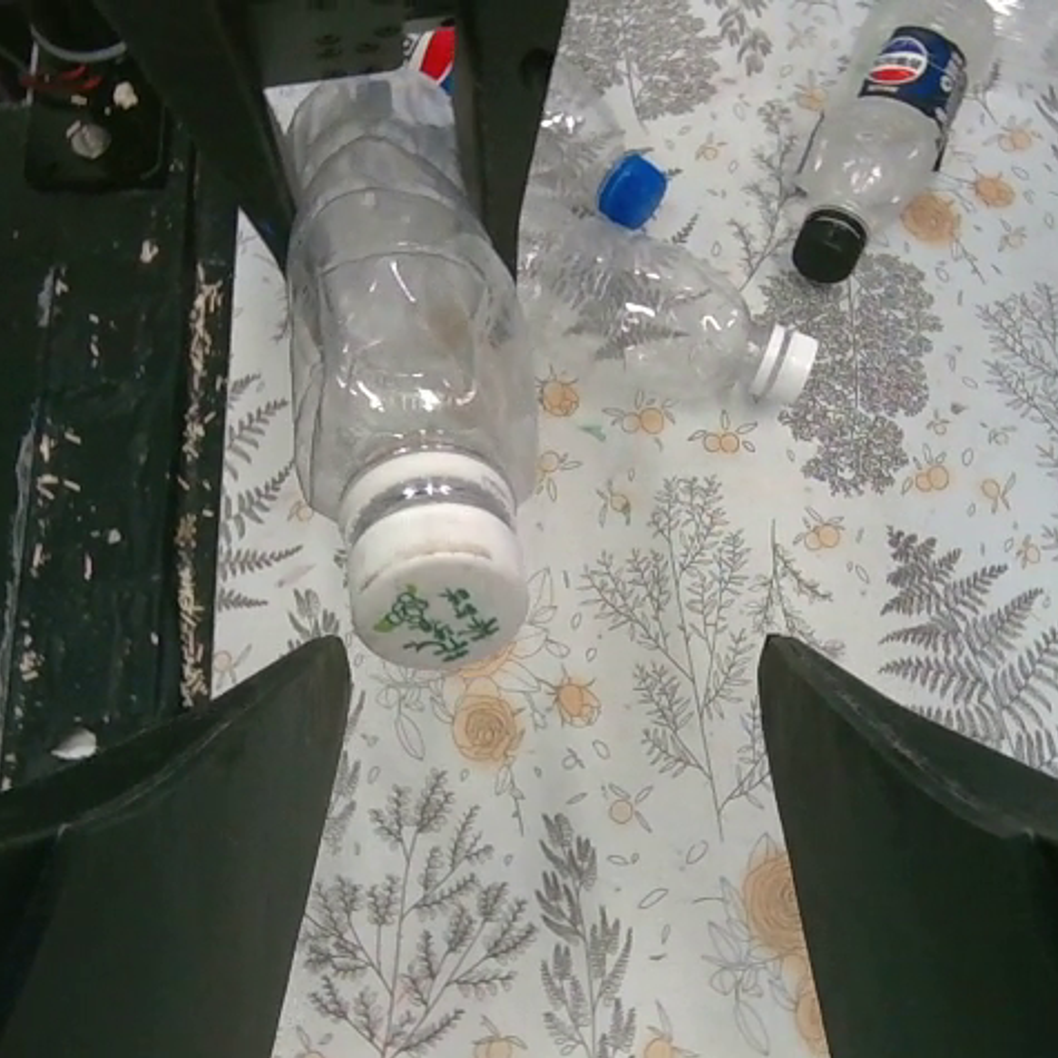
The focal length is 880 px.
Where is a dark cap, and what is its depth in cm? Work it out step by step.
Position in the image: (831, 239)
Edges: (800, 232), (856, 260)
Size in pixels = sqrt((856 - 800)^2 + (260 - 232)^2) = 63 px
Real size: about 2.8 cm
Distance from the camera = focal length * real size / size in pixels = 880 * 2.8 / 63 = 39.1 cm
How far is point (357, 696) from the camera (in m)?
0.364
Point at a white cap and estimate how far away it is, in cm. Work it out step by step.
Position in the image: (787, 366)
Edges: (774, 397), (798, 332)
Size in pixels = sqrt((798 - 774)^2 + (397 - 332)^2) = 69 px
Real size: about 2.8 cm
Distance from the camera = focal length * real size / size in pixels = 880 * 2.8 / 69 = 35.7 cm
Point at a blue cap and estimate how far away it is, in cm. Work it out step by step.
Position in the image: (633, 190)
Edges: (612, 221), (651, 163)
Size in pixels = sqrt((651 - 612)^2 + (221 - 163)^2) = 70 px
Real size: about 3.0 cm
Distance from the camera = focal length * real size / size in pixels = 880 * 3.0 / 70 = 37.7 cm
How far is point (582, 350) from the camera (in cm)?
41.4
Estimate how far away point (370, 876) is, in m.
0.343
